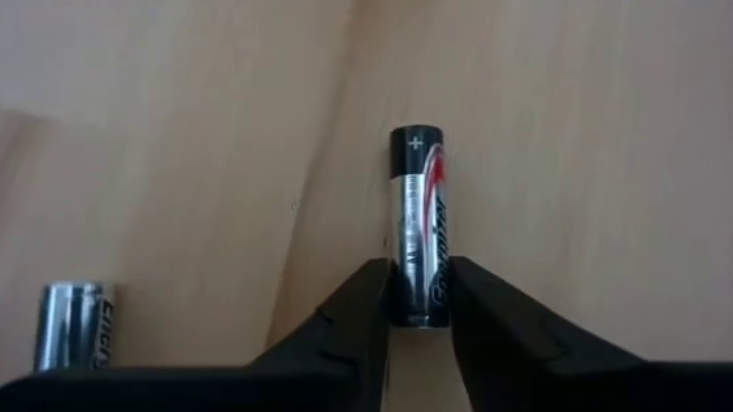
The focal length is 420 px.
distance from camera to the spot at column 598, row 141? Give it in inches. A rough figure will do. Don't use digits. Four inches.
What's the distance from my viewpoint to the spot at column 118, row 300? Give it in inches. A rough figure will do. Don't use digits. Four inches.
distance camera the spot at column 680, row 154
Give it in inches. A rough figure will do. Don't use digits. Four inches.
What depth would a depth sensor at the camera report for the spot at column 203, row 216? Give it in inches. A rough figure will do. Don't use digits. Four inches.
